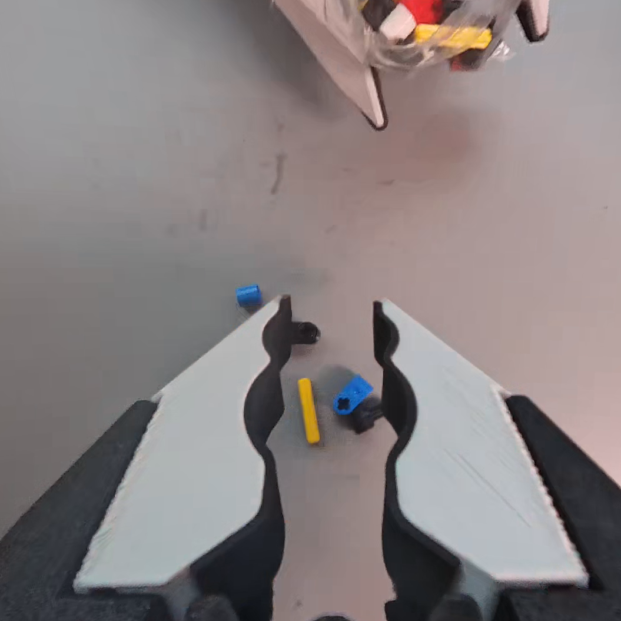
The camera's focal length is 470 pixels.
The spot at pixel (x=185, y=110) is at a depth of 19.8 cm.
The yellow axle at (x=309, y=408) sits 16.7 cm from the camera.
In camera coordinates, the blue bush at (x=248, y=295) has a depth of 17.5 cm.
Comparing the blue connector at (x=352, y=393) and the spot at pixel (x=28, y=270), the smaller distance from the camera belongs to the blue connector at (x=352, y=393).
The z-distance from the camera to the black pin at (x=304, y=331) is 17.4 cm.
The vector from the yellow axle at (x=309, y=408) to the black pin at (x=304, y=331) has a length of 2.8 cm.
